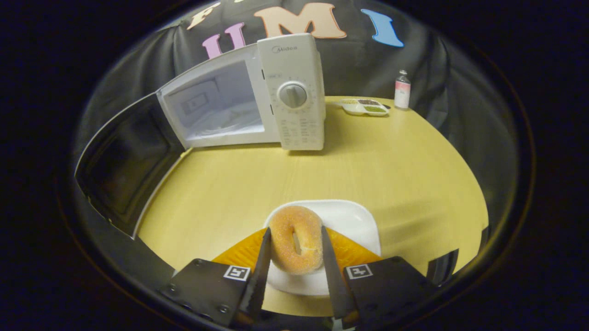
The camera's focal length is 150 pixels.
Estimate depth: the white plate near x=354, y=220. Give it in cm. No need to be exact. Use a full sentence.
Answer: Seen from the camera, the white plate near x=354, y=220 lies at a depth of 17cm.
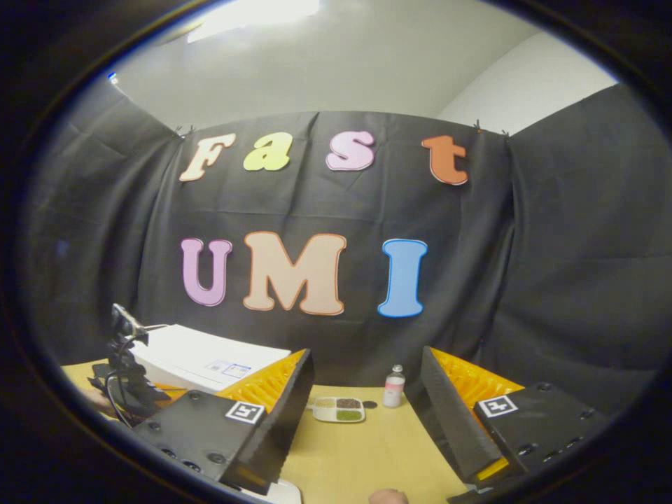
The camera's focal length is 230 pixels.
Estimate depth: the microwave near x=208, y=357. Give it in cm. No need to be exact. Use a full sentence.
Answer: Seen from the camera, the microwave near x=208, y=357 lies at a depth of 41cm.
